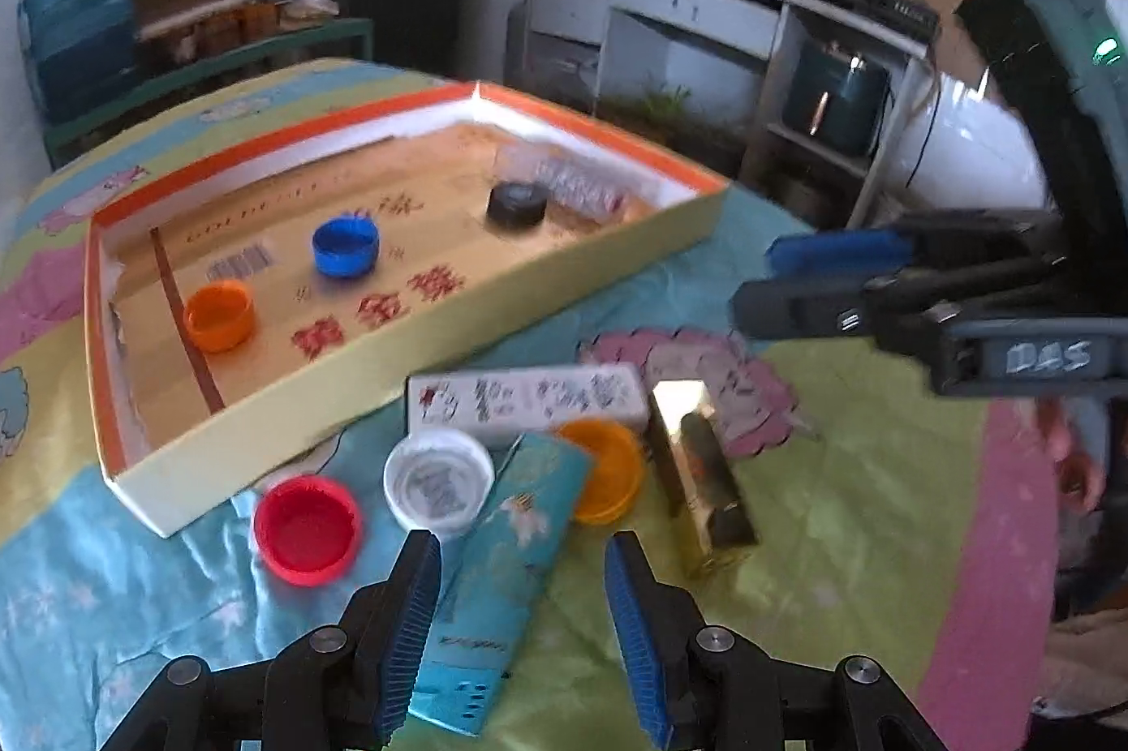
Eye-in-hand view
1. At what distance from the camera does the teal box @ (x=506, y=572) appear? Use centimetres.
11.7 centimetres, roughly.
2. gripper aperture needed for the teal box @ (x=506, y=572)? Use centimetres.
About 2.1 centimetres across.
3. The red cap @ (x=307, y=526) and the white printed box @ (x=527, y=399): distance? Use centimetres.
Roughly 7.6 centimetres in a straight line.
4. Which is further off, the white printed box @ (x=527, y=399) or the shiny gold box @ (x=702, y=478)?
The white printed box is the farther one.
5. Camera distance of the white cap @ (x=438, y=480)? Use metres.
0.137 metres, roughly.
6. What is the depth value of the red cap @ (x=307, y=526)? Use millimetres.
It's roughly 128 millimetres from the lens.
